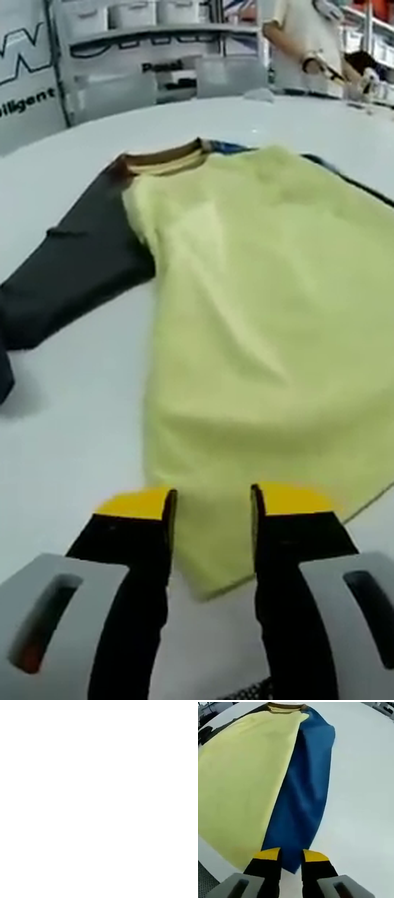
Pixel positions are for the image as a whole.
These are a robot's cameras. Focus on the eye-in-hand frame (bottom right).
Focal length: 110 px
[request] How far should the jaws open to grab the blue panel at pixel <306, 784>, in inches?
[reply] 2.5 in
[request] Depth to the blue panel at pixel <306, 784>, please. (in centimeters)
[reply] 14.5 cm
